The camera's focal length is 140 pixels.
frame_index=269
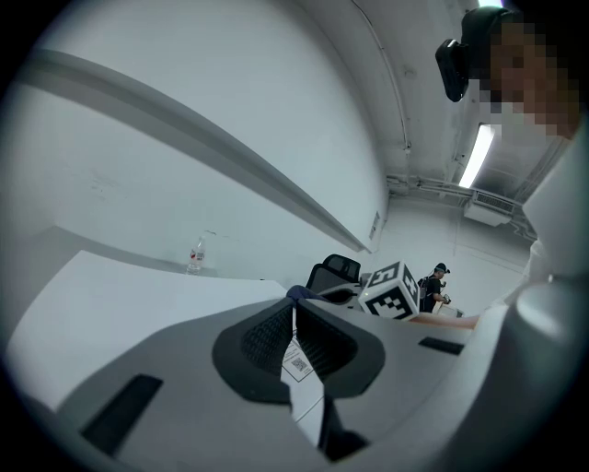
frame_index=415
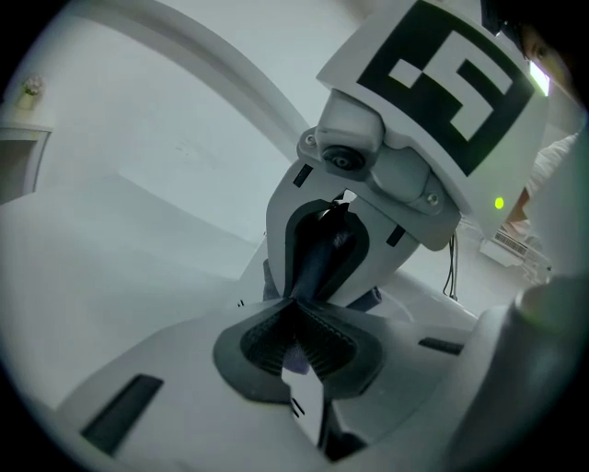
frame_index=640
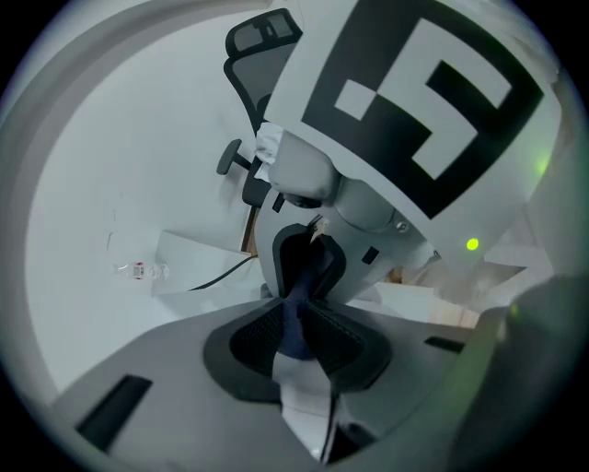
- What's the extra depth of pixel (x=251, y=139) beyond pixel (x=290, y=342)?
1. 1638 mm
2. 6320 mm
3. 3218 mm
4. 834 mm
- 4
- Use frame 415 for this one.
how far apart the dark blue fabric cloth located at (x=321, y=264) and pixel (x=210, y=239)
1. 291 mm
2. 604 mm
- 2
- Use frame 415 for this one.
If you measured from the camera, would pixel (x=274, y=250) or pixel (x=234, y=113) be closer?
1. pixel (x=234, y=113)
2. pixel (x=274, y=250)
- 2
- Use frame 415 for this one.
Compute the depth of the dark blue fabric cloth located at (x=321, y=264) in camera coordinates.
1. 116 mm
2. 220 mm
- 1
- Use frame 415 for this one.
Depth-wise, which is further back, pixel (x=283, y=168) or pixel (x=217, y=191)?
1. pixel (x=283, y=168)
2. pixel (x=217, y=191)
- 1
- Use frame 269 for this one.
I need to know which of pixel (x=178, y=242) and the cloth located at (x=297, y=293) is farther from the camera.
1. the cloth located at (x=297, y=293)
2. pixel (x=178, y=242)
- 2
